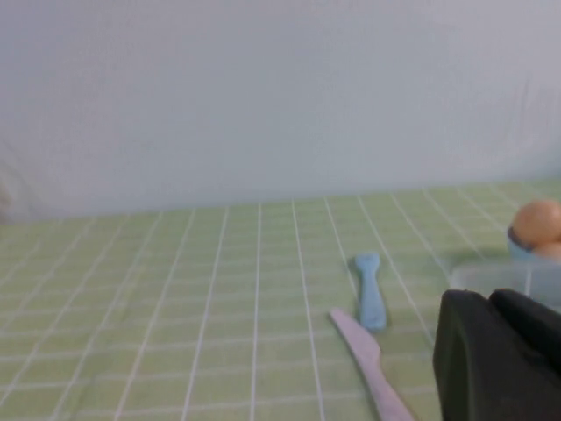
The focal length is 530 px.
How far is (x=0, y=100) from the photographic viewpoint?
71.7 centimetres

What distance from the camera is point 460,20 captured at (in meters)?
0.69

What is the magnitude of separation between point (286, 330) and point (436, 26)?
45.3 cm

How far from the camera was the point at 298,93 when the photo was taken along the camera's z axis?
2.377 feet

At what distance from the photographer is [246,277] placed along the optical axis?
578 millimetres

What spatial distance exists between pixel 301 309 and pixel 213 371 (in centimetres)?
11.3

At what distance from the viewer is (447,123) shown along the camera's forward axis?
76.1 centimetres

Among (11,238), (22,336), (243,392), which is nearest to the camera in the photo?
(243,392)

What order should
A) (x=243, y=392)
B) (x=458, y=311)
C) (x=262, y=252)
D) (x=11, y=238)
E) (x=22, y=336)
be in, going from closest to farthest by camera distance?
(x=458, y=311) < (x=243, y=392) < (x=22, y=336) < (x=262, y=252) < (x=11, y=238)

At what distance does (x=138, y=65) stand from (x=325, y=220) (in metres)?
0.32

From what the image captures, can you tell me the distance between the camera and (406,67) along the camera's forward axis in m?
0.72

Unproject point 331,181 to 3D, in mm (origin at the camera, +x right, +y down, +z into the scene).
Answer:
(74, -51, 792)

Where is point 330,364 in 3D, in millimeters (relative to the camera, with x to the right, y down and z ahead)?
(38, 117, 422)

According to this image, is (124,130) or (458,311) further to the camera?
(124,130)

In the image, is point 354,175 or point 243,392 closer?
point 243,392

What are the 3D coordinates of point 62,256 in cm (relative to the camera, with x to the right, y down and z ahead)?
(-27.6, 5.1, 67.5)

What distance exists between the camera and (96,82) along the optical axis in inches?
27.83

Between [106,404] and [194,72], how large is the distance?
1.470 ft

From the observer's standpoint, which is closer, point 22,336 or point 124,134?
point 22,336

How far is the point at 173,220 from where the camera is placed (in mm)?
765

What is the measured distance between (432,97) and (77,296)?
1.710ft

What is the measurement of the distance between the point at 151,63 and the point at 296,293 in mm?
370

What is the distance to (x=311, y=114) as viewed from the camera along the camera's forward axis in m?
0.74
